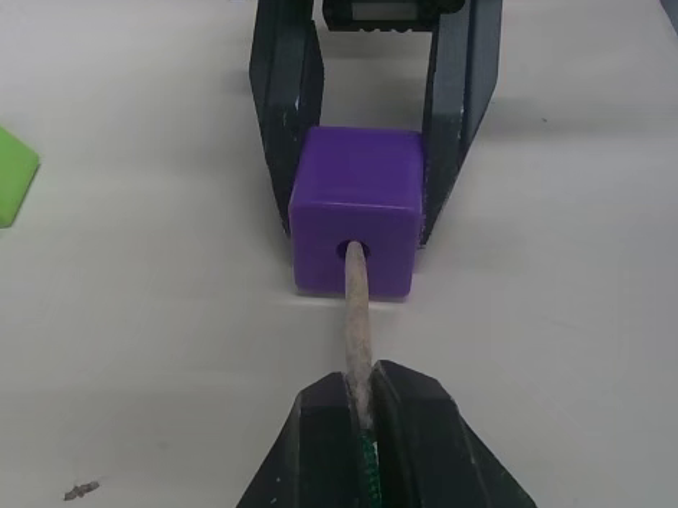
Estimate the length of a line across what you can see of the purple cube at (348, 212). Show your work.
True span ≈ 2.8 cm
Endpoints: (289, 209), (422, 216)
Span in pixels = √((422 - 289)² + (216 - 209)²) = 133 px
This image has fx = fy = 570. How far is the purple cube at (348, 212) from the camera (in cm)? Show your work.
Distance = focal length × true span / span in pixels = 570 × 2.8 / 133 = 12.0 cm
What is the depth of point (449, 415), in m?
0.08
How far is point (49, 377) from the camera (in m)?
0.13
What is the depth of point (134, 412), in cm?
12.5
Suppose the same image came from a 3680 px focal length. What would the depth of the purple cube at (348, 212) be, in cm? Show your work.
Distance = focal length × true span / span in pixels = 3680 × 2.8 / 133 = 77.5 cm
